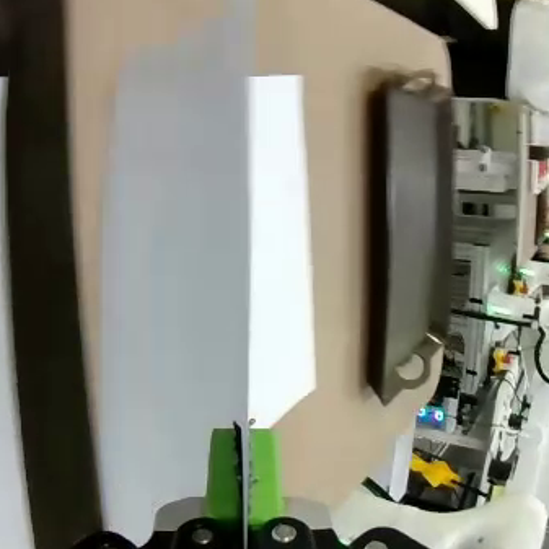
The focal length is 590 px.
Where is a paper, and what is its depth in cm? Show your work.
Pixel: (282, 344)
Opposite edges: (281, 416), (283, 77)
Apparent size = sqrt((283 - 281)^2 + (416 - 77)^2) = 339 px
True size ≈ 30.1 cm
Depth = focal length * true size / apparent size = 590 * 30.1 / 339 = 52.4 cm
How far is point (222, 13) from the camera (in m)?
0.386
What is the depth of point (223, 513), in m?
0.113
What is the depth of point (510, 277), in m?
2.738
